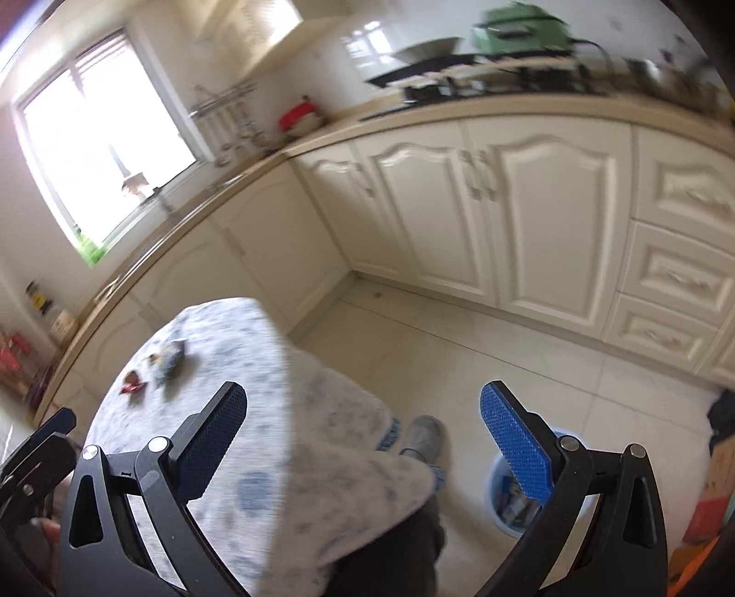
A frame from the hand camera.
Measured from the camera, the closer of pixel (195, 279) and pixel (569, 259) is pixel (569, 259).
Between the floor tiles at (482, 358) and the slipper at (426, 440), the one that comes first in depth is the slipper.
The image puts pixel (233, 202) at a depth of 94 centimeters.
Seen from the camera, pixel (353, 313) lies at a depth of 127 centimeters.
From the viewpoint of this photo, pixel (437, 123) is 55 centimeters away.
